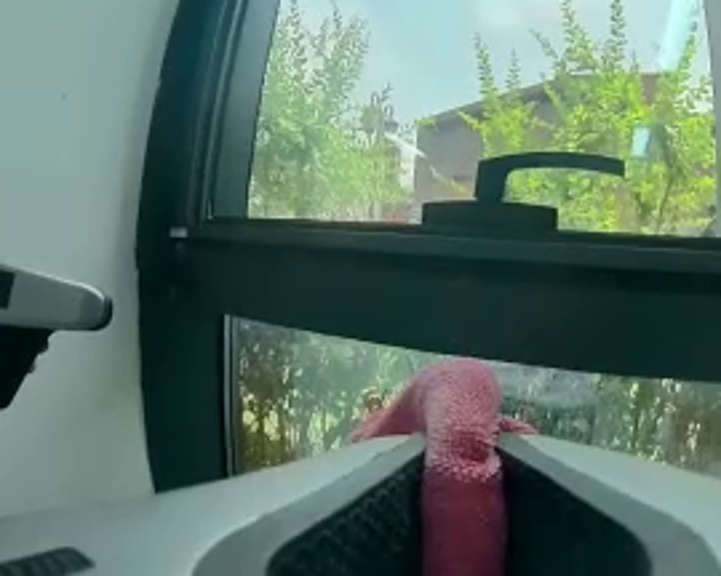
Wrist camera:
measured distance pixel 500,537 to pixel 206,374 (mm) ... 516
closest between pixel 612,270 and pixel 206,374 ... pixel 612,270
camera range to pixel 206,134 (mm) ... 453
